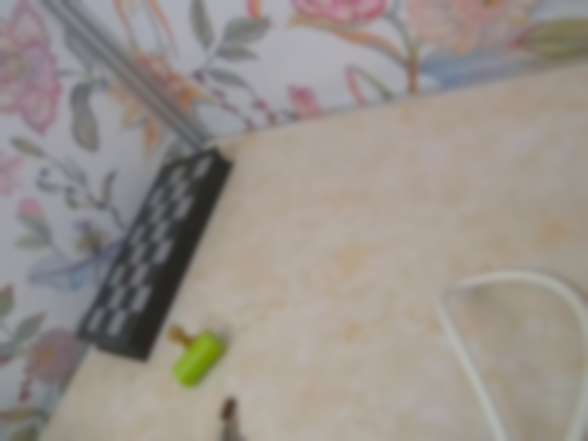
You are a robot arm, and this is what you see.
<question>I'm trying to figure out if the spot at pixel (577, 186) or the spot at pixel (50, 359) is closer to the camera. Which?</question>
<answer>spot at pixel (577, 186)</answer>
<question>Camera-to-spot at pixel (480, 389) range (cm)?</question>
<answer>29</answer>
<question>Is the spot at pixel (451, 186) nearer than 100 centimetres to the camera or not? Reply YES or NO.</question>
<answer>YES</answer>
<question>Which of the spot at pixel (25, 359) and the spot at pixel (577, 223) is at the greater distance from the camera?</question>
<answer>spot at pixel (25, 359)</answer>
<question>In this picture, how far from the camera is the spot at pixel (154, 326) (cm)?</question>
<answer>58</answer>
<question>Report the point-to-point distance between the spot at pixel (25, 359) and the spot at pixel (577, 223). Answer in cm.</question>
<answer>74</answer>
